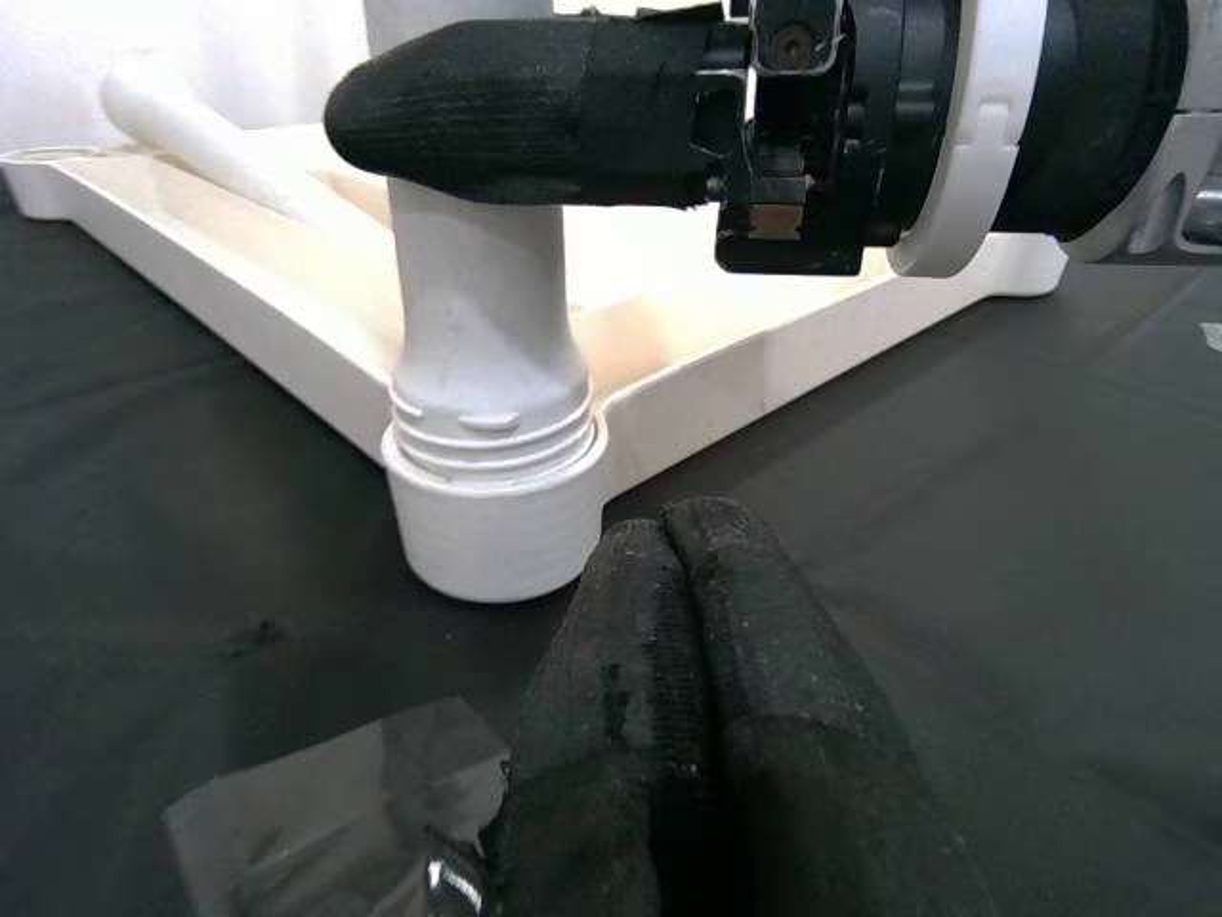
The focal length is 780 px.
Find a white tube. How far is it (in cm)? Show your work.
Pixel: (493, 447)
Edges: (392, 390), (589, 390)
Size in the image = 589 - 392 = 197 px
Actual size ≈ 4.6 cm
Distance = focal length * actual size / size in the image = 780 * 4.6 / 197 = 18.2 cm
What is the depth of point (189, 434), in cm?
26.7
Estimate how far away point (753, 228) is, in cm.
14.1
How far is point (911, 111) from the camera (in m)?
0.12
